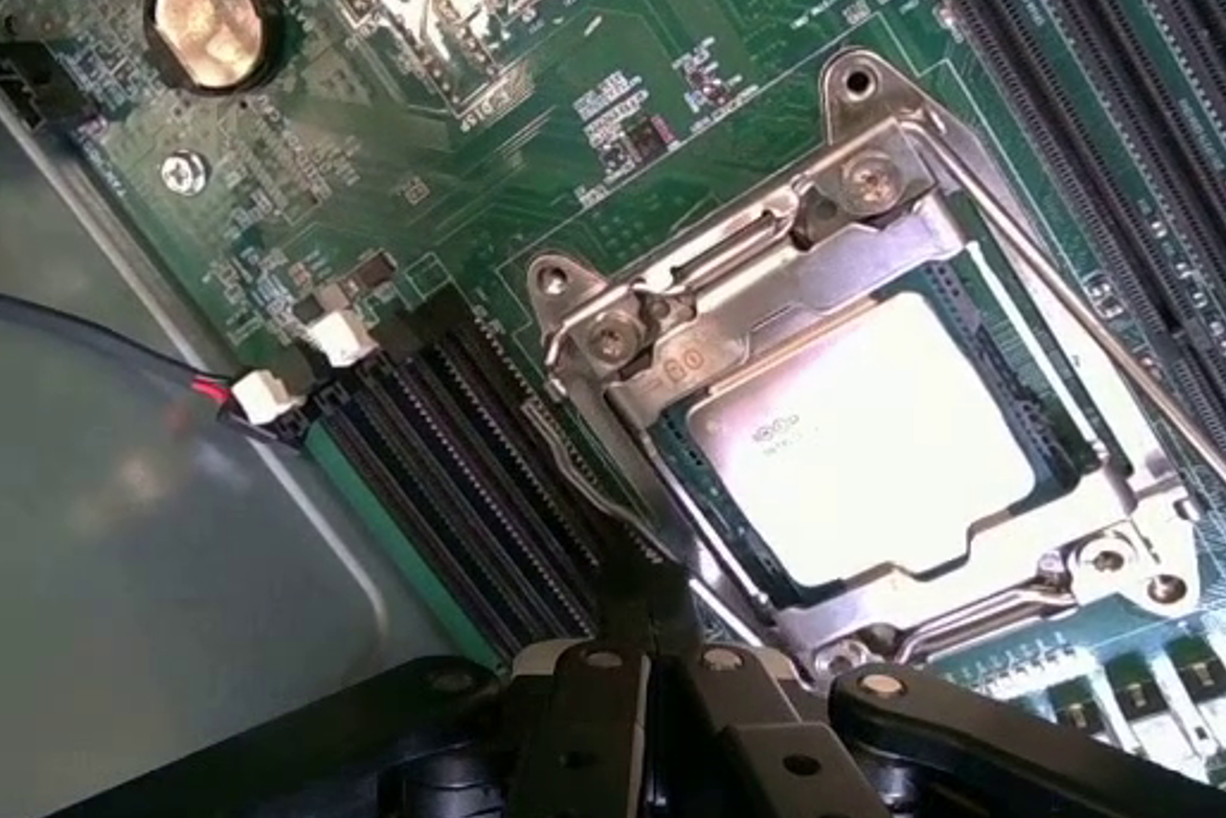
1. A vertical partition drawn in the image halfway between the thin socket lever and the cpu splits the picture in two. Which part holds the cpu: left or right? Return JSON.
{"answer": "right"}
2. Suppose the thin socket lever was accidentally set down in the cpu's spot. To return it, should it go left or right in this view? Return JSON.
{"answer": "left"}
